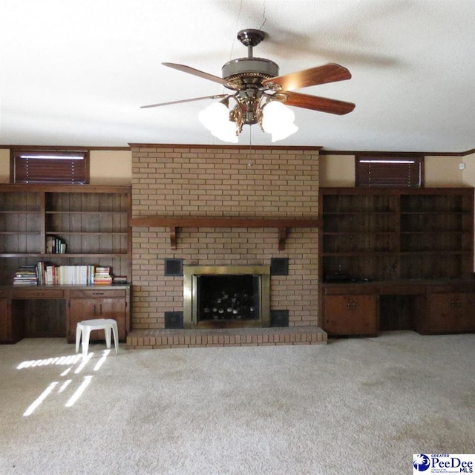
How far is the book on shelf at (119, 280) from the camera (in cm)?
517.0
